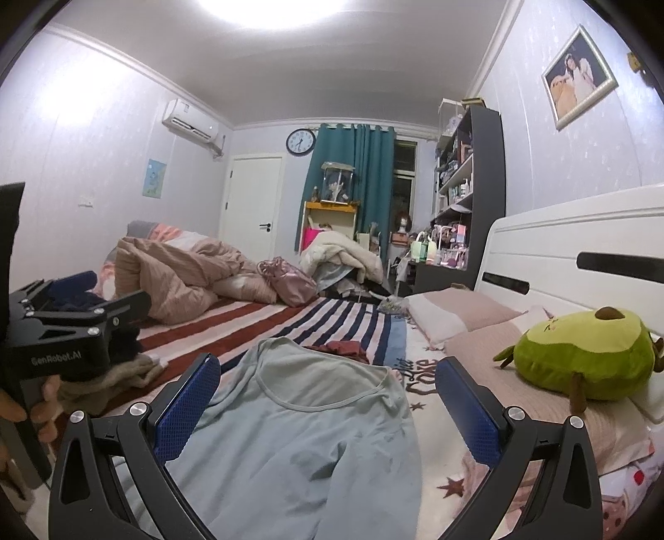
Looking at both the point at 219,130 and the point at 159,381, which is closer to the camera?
the point at 159,381

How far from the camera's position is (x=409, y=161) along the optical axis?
2893 millimetres

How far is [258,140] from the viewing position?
317.3cm

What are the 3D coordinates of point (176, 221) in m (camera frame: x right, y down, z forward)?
(-1.751, -0.725, 2.601)

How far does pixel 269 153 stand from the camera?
317.0cm

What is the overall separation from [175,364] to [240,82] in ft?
9.953

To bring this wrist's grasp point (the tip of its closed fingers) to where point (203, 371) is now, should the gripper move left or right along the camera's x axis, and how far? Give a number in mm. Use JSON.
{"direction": "left", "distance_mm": 55}

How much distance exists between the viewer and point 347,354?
50.5cm

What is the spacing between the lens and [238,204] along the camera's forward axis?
333.8 centimetres

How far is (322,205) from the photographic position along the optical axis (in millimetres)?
2877

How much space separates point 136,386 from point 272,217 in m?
3.106

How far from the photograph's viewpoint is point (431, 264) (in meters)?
1.486

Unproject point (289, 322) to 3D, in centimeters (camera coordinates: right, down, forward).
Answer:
(-14.2, 15.4, 99.4)

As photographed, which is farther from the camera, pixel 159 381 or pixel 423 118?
pixel 423 118

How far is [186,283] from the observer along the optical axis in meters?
0.852

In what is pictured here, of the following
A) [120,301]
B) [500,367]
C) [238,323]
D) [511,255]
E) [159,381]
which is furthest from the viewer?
[511,255]

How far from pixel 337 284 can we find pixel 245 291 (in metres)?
1.008

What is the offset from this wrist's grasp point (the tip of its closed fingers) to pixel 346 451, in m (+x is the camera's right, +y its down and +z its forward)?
(0.028, 0.193, 0.165)

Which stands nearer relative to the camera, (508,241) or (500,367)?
(500,367)

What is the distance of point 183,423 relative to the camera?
0.078m

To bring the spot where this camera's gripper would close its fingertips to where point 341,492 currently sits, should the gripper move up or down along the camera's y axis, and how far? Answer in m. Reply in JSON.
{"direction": "down", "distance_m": 0.218}

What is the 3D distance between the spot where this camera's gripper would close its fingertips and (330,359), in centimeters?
38.7

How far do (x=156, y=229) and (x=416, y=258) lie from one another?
163.4 centimetres

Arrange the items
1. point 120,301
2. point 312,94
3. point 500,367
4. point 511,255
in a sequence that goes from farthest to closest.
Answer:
point 312,94
point 511,255
point 500,367
point 120,301

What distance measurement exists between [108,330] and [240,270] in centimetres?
114.5

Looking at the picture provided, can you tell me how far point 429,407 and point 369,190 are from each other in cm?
277.6

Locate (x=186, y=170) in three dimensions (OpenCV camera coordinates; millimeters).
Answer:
(-1692, -1368, 2565)
